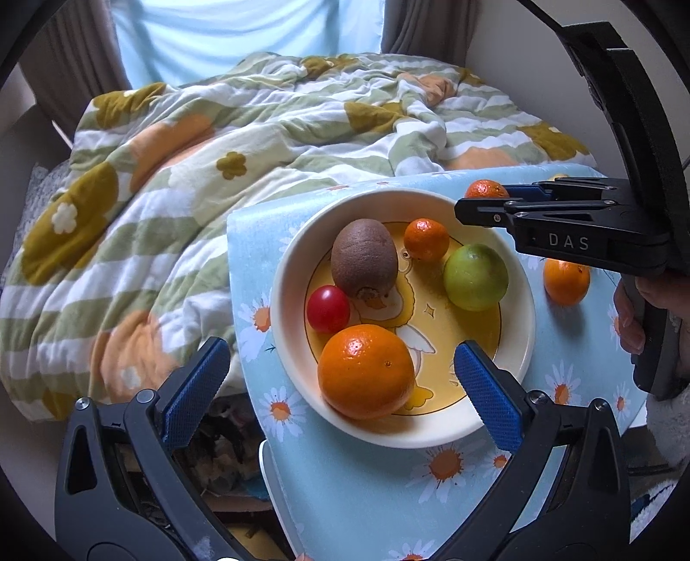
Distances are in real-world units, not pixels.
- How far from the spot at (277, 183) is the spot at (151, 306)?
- Around 35.1 cm.
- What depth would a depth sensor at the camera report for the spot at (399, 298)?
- Around 20.5 cm.
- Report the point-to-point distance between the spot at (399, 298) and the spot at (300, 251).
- Around 8.5 cm.
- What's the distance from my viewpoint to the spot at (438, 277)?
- Around 21.4 cm.
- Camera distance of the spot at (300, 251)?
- Around 19.5 cm.
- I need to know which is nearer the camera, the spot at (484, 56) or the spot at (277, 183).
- The spot at (277, 183).
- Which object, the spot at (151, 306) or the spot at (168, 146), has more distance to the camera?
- The spot at (168, 146).
